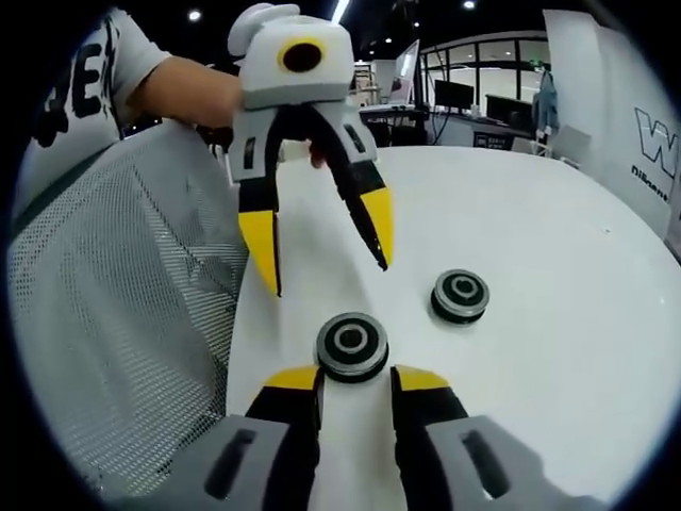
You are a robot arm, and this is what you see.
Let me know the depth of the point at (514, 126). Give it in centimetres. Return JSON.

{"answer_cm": 152.6}

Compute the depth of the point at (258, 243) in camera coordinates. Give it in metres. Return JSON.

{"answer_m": 0.117}

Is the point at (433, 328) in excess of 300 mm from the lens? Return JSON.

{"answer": false}

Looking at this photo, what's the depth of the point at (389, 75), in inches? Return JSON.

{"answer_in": 132.8}

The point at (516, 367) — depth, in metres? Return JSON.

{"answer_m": 0.106}

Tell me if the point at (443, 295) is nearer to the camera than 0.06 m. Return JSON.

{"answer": false}

